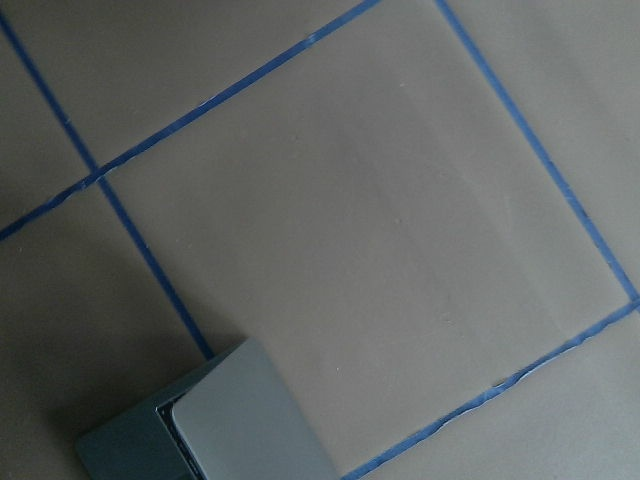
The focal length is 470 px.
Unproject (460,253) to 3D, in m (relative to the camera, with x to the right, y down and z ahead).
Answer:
(0.142, 0.011, 0.472)

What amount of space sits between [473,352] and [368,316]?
4.39 inches

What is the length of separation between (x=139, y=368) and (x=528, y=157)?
45.2 centimetres

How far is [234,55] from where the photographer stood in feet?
1.58

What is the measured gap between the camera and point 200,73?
48.2 centimetres

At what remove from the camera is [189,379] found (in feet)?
1.55

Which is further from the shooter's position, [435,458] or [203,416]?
[435,458]

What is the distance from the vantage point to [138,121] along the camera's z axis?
48.3 centimetres

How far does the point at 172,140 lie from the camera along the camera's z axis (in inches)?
18.95

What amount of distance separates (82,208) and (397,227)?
12.84 inches

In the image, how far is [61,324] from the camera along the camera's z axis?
1.579 ft

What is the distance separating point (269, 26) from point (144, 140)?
0.17 metres

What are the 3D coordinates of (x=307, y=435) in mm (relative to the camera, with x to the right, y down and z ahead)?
(-13, 187, 450)

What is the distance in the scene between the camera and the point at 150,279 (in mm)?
479

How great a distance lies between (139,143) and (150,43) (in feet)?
0.34

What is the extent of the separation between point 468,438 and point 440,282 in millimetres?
159

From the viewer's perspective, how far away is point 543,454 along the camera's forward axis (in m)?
0.47

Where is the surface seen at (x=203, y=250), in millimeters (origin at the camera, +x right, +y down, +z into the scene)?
(-120, 8, 479)

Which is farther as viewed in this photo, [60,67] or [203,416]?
[60,67]

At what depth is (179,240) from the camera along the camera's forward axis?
479 mm

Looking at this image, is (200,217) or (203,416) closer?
(203,416)
